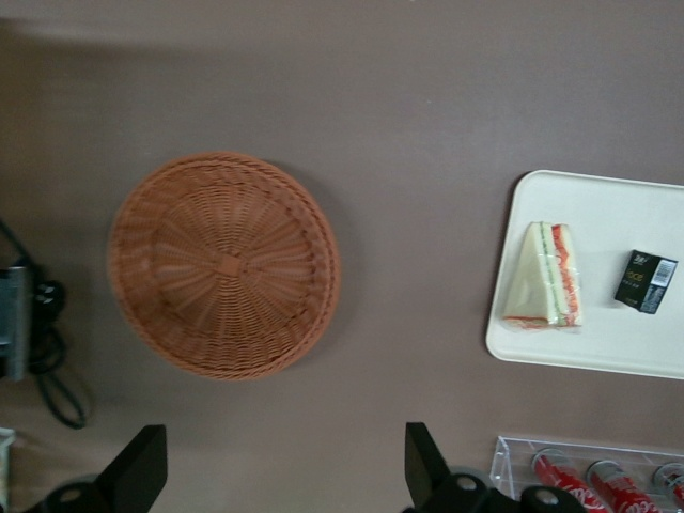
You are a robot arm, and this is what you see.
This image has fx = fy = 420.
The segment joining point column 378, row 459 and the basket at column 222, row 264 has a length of 37.7cm.
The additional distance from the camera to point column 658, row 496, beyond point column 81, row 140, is 9.0cm.
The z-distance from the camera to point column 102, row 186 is 55.3cm.
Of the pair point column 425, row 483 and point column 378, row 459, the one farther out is point column 378, row 459.
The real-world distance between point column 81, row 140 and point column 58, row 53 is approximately 10.5cm.
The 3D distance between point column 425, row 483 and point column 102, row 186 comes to 58.2cm.
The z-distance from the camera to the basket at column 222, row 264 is 56.2cm.
